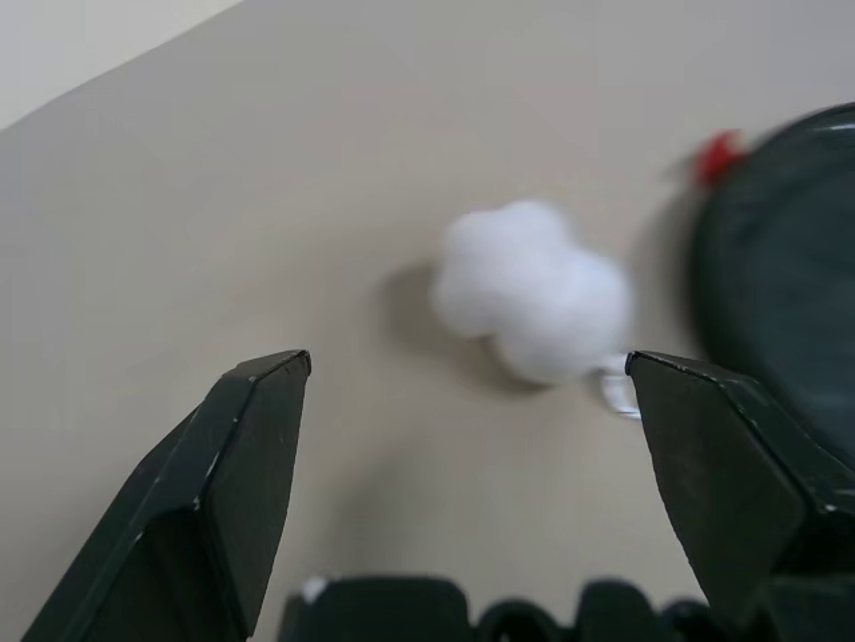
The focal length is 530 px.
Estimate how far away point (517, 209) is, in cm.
16.8
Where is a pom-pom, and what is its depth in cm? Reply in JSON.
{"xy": [532, 290], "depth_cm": 15.4}
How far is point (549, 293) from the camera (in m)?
0.15
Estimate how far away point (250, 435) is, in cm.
7.0
